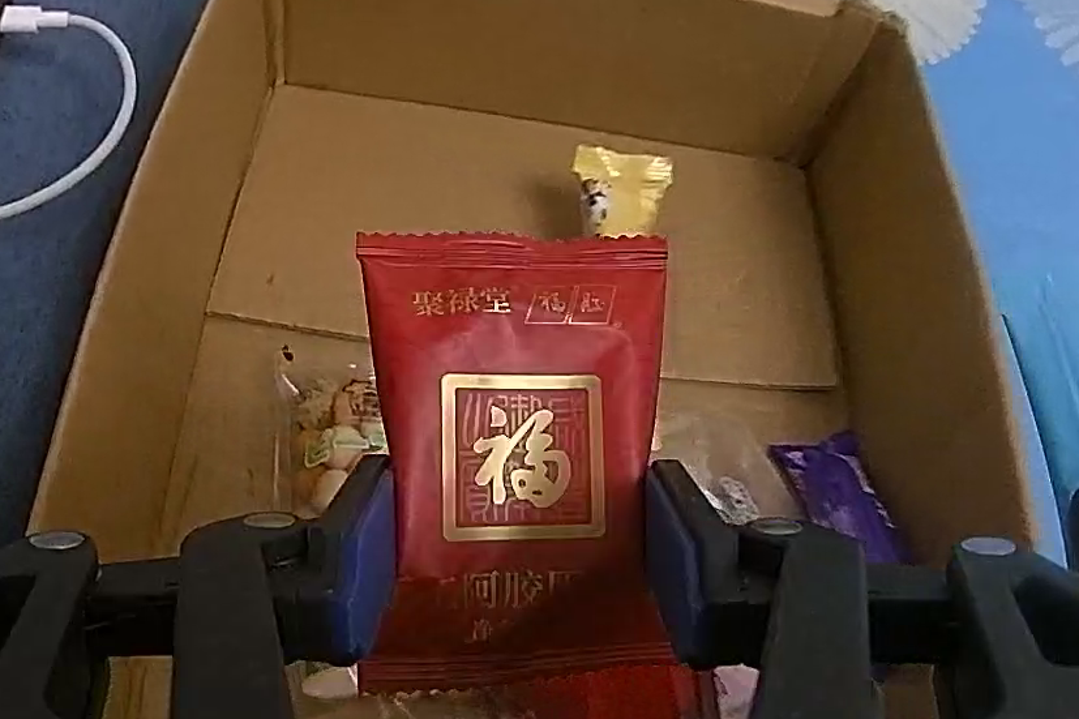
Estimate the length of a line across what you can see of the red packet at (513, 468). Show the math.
Actual size ≈ 7.1 cm
Edge pixels: (512, 238), (515, 676)
Apparent size = √((515 - 512)² + (676 - 238)²) = 438 px
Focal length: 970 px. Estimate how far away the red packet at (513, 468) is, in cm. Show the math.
Depth = focal length · actual size / apparent size = 970 · 7.1 / 438 = 15.7 cm
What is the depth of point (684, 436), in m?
0.366
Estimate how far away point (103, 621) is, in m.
0.089
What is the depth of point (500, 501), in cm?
14.5
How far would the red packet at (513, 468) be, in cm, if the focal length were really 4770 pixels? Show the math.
Depth = focal length · actual size / apparent size = 4770 · 7.1 / 438 = 77.3 cm
